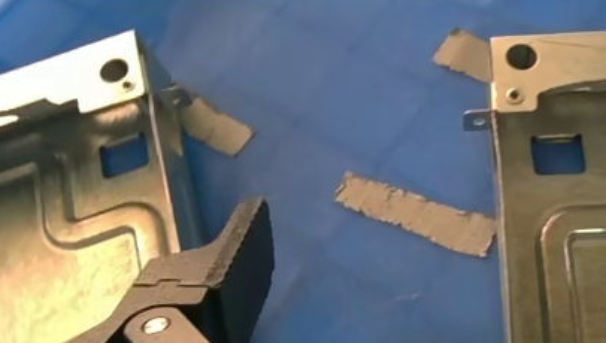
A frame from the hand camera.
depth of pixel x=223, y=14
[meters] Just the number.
0.32

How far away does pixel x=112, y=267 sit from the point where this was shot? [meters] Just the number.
0.26

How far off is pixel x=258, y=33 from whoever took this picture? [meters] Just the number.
0.31

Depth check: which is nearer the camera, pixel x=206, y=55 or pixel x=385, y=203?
pixel x=385, y=203

